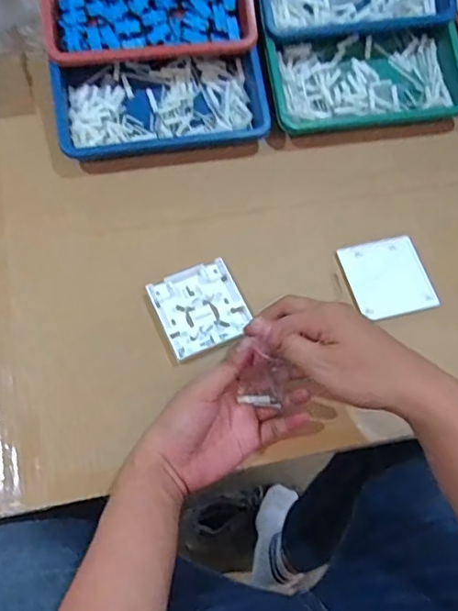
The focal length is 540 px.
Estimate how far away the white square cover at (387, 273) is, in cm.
58.6
